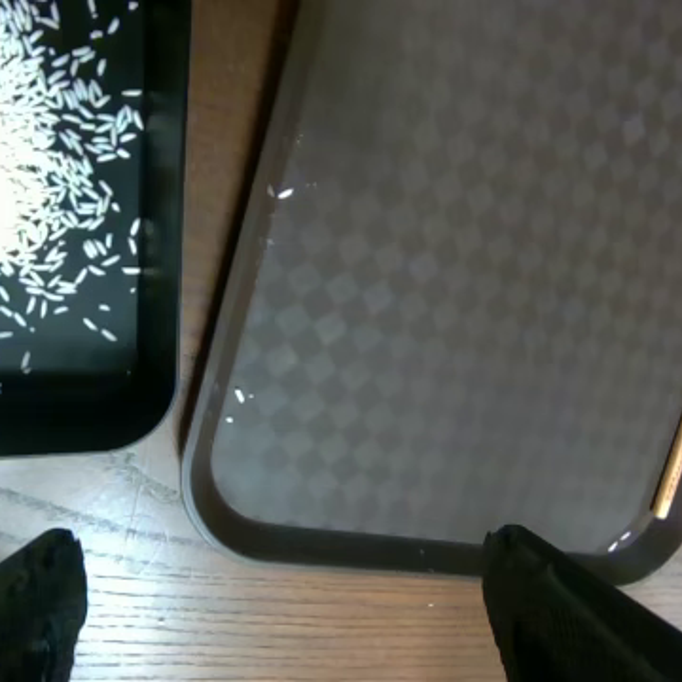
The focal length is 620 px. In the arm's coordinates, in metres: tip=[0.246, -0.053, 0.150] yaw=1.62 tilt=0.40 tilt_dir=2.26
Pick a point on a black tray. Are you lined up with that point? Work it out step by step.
Black tray: pixel (429, 410)
Spot straight below the gripper: (150, 349)
Error right in the picture ≈ 0.131 m
Error up in the picture ≈ -0.041 m
Picture right, in the arm's axes = (cos(yaw), sin(yaw)) = (cos(1.62), sin(1.62)) = (-0.049, 0.999)
Picture up, in the arm's axes = (-sin(yaw), cos(yaw)) = (-0.999, -0.049)
Move = error right × picture right + error up × picture up = 0.131 × (-0.049, 0.999) + (-0.041) × (-0.999, -0.049) = (0.035, 0.133) m
Target = tip + move = (0.246, -0.053) + (0.035, 0.133) = (0.281, 0.080) m
Distance to move = √(0.035² + 0.133²) = 0.138 m
Lined up (within 0.02 m)? 0.138 ≥ 0.02, so no
